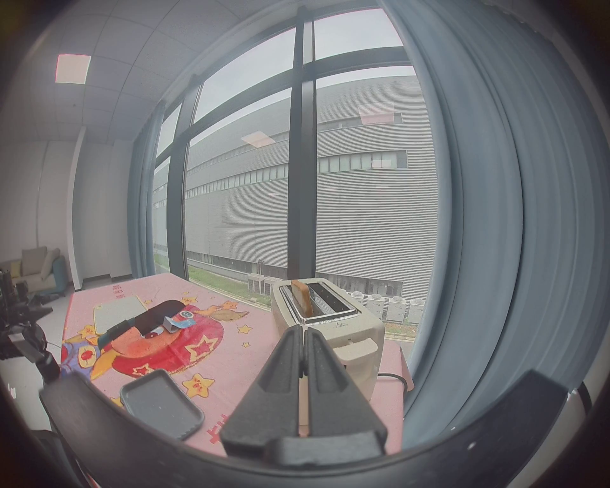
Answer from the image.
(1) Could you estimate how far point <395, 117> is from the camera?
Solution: 0.564 m
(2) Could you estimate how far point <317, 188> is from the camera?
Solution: 0.755 m
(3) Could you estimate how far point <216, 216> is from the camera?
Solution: 1.175 m
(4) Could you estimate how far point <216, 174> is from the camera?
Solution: 1.153 m
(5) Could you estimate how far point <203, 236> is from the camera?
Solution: 1.289 m
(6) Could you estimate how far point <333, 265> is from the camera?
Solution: 0.750 m
